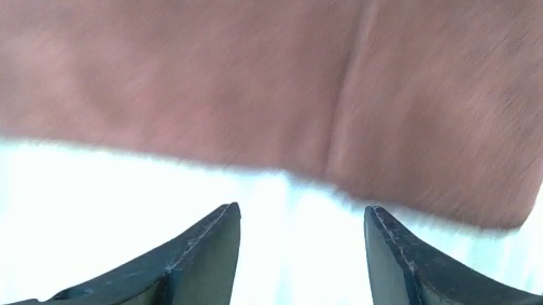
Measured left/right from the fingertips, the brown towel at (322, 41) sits 0.8 cm right.
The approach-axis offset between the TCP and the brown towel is 7.9 cm.
